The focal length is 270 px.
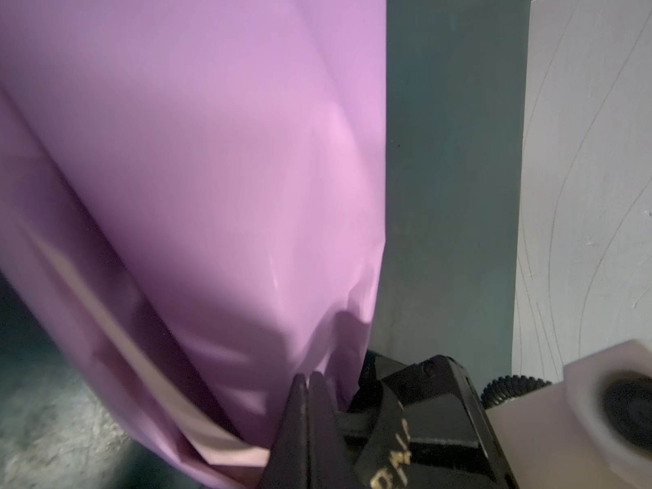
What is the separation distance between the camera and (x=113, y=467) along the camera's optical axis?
0.379 ft

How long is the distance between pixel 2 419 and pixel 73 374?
2.2 centimetres

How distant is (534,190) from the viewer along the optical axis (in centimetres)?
55.9

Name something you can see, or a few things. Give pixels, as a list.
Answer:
- lilac paper [194, 169]

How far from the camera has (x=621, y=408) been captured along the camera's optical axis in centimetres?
11.0

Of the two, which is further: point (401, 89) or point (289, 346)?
point (401, 89)

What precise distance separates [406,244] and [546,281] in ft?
1.500

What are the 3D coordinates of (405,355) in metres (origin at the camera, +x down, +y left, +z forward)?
(0.105, -0.079, 0.285)

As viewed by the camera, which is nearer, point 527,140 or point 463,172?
point 463,172

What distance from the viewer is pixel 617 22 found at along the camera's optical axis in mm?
464

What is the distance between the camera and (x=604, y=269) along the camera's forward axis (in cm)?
50.3

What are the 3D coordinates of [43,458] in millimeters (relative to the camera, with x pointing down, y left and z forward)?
(77, 110, 99)

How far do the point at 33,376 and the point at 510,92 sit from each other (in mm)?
600

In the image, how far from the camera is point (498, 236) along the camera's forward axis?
0.459m

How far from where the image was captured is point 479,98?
366 millimetres

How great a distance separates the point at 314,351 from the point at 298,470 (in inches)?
1.97

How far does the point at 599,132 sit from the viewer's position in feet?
1.605

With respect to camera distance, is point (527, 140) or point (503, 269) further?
point (527, 140)
